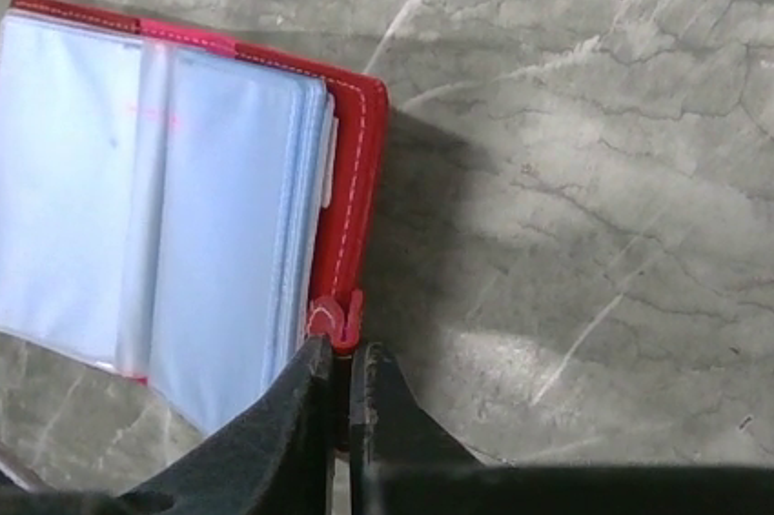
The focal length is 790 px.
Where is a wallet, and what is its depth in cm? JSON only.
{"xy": [186, 144], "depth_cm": 18.9}
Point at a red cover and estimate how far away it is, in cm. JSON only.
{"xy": [357, 90], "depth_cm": 16.7}
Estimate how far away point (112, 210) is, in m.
0.206
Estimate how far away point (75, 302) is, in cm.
21.9
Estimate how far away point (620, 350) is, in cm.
15.9
